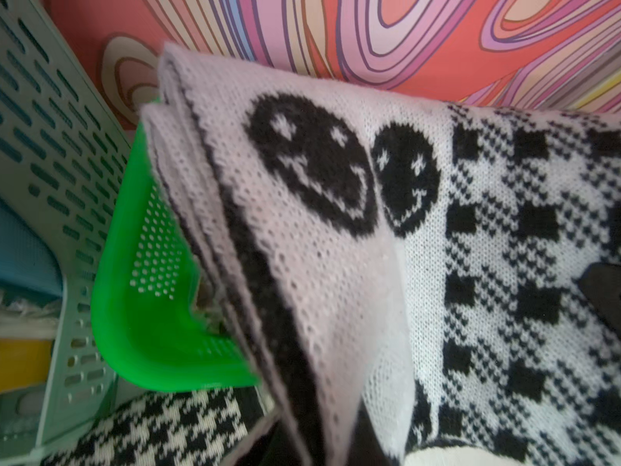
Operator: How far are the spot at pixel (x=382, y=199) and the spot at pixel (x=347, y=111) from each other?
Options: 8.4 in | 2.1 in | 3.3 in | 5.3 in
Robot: 2.1 in
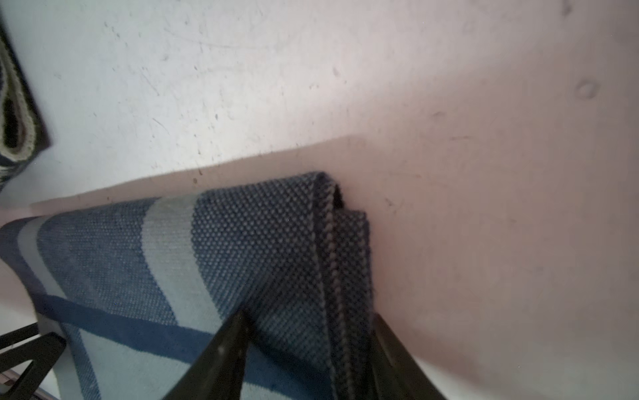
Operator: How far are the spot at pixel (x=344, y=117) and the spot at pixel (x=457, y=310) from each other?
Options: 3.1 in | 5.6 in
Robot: 3.1 in
